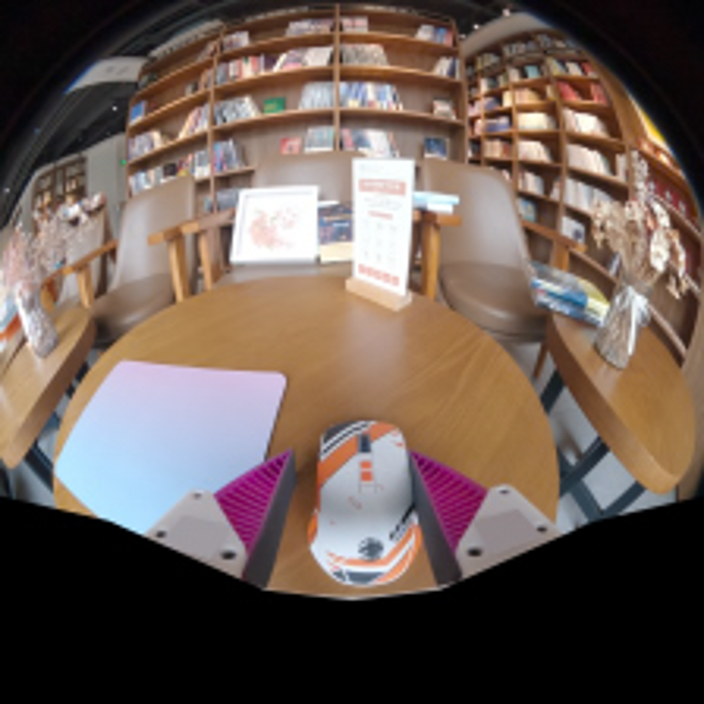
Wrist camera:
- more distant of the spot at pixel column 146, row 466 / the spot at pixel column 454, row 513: The spot at pixel column 146, row 466
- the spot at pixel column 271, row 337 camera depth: 33 cm
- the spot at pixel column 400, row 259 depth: 36 cm
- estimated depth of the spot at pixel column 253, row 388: 26 cm
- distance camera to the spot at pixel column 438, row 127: 142 cm
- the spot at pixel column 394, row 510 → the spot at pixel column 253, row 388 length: 19 cm
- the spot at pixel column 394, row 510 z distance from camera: 12 cm
